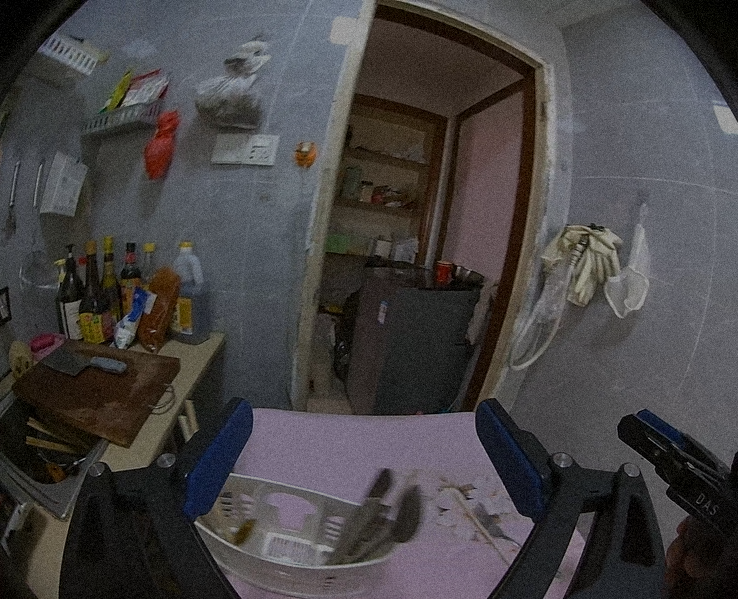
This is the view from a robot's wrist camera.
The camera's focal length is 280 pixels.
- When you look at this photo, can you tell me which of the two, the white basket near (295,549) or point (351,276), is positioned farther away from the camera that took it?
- point (351,276)
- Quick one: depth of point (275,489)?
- about 20.9 cm
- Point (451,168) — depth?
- about 171.5 cm
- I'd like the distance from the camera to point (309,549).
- about 23.5 cm
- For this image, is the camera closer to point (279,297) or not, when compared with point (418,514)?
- no
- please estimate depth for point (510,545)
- about 25.3 cm
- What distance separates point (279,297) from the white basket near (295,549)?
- about 61.0 cm
